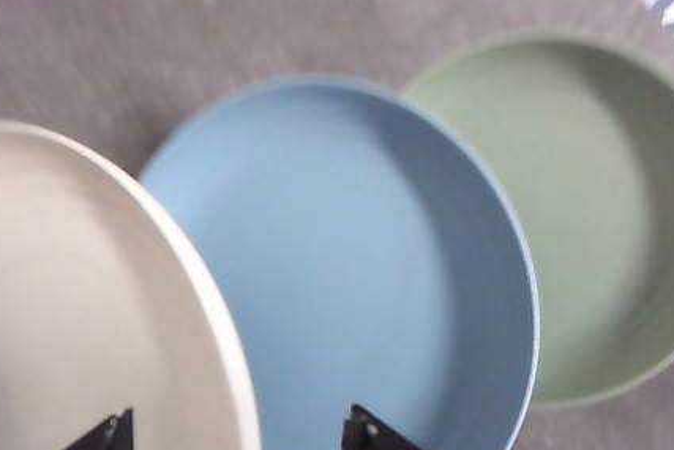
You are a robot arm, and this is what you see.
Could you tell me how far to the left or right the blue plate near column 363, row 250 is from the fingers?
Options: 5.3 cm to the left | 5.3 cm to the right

5.3 cm to the right

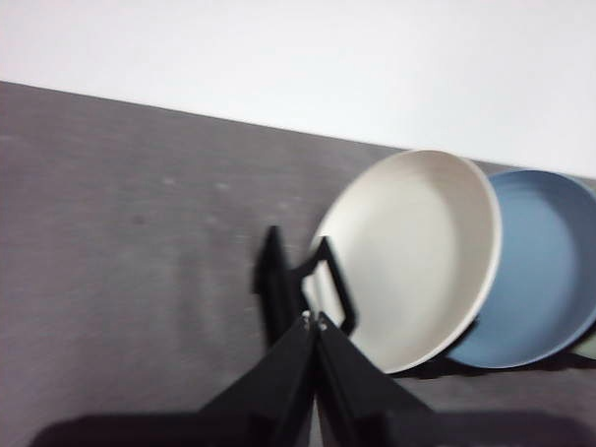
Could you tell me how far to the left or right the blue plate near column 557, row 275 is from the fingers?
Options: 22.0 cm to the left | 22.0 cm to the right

22.0 cm to the right

